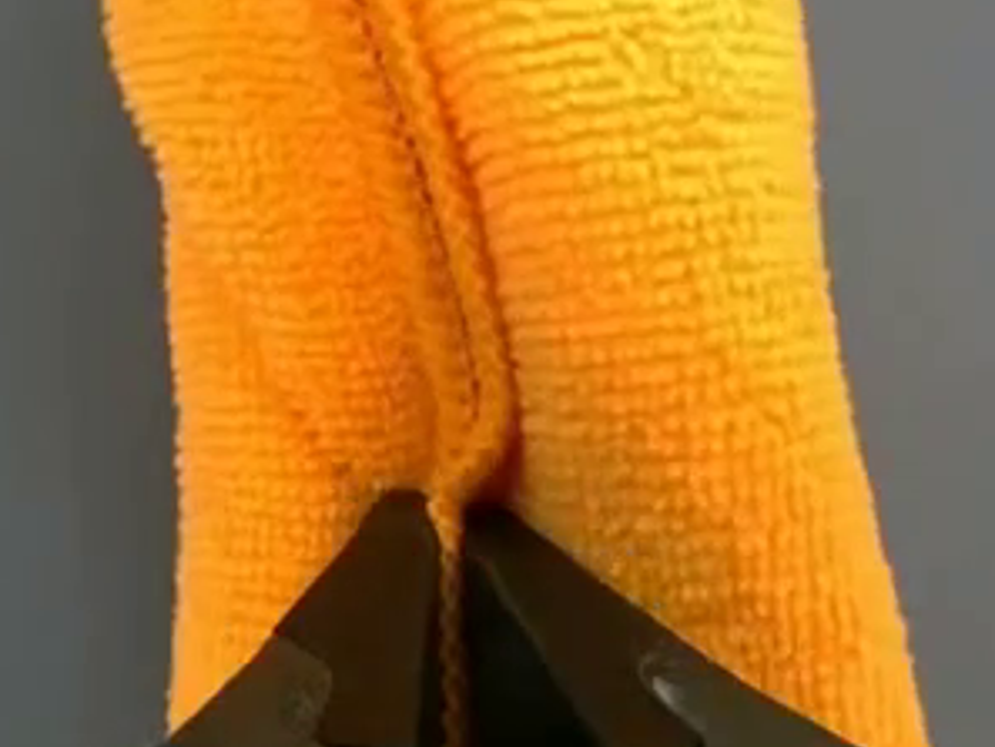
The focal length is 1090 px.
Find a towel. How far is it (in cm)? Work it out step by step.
Pixel: (453, 1)
Edges: (168, 290), (818, 227)
Size in pixels = √((818 − 168)² + (290 − 227)²) = 653 px
Physical size ≈ 6.5 cm
Distance = focal length × physical size / size in pixels = 1090 × 6.5 / 653 = 10.8 cm
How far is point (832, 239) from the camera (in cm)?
14.5
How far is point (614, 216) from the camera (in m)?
0.101
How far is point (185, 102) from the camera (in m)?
0.110
